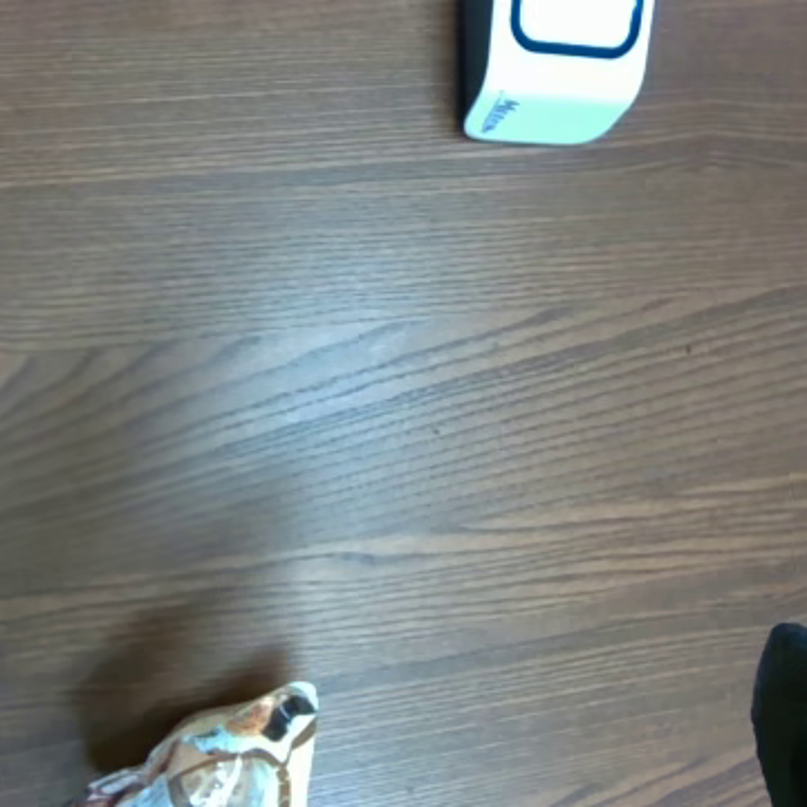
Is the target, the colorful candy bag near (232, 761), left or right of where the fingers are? Left.
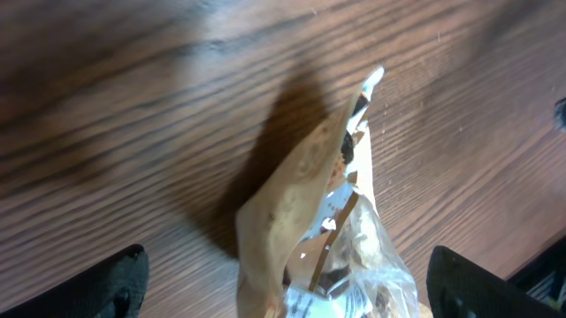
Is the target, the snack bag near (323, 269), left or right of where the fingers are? Right.
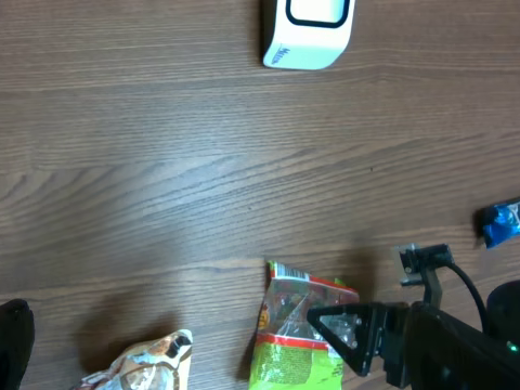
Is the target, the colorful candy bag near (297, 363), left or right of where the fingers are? Right.
